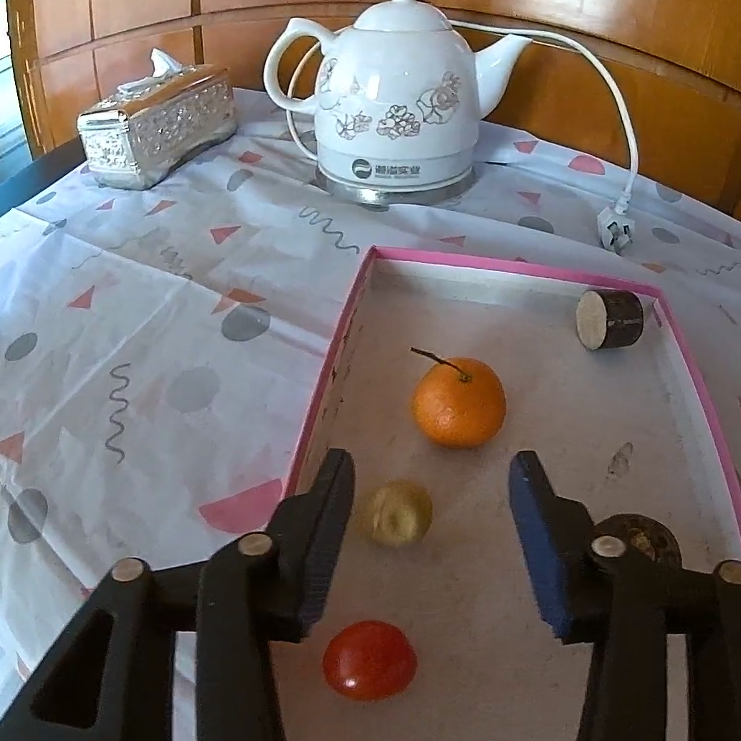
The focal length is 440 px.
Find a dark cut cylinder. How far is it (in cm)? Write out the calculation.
Location: (610, 319)
Edges: (610, 289), (610, 349)
Span in pixels = 349 - 289 = 60 px
True span ~ 3.3 cm
Depth = focal length * true span / span in pixels = 440 * 3.3 / 60 = 24.2 cm
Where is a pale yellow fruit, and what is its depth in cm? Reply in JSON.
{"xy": [398, 513], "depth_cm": 14.8}
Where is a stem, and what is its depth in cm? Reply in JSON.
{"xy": [465, 376], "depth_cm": 18.0}
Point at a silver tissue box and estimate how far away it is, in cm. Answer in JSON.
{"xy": [158, 132], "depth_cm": 35.5}
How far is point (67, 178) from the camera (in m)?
0.406
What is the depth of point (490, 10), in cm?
35.8
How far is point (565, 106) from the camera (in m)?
0.399
